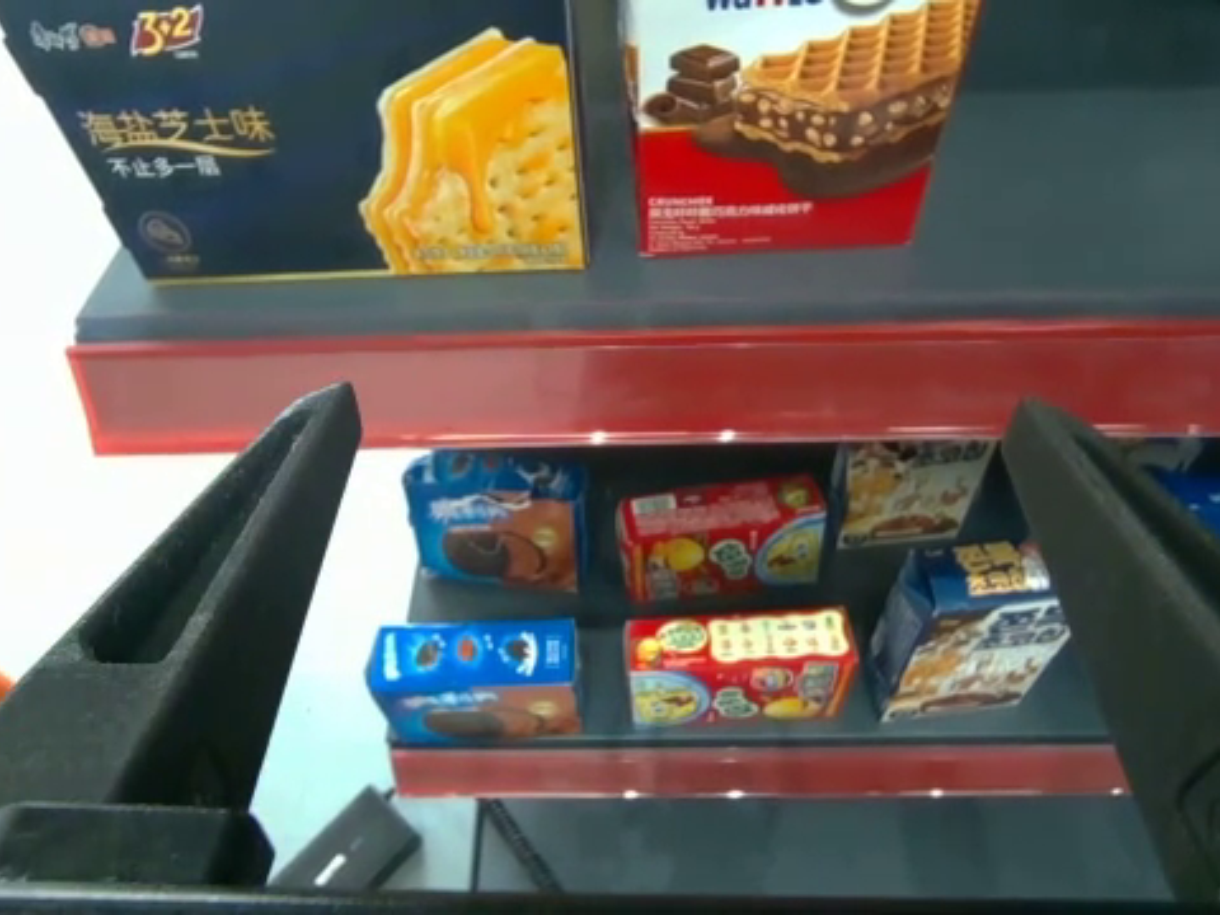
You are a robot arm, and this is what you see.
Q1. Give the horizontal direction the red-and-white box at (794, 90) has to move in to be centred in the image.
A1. left

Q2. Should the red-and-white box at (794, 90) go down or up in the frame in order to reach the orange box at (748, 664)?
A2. down

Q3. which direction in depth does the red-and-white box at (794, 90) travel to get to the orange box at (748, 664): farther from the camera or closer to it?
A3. farther

